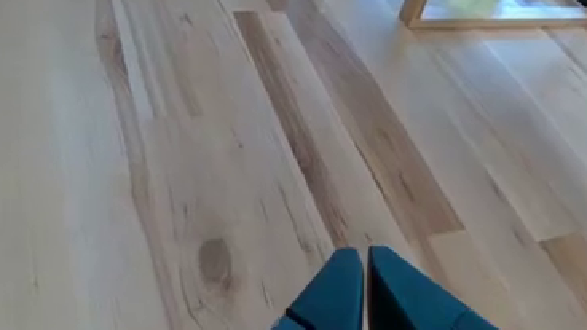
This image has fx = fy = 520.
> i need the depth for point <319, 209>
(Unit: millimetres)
299mm
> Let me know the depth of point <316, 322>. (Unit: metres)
0.070m
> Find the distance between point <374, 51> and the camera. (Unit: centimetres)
42.1cm
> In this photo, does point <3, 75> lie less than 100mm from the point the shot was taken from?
No
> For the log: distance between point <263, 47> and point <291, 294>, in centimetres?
20.5cm
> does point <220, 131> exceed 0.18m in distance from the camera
Yes
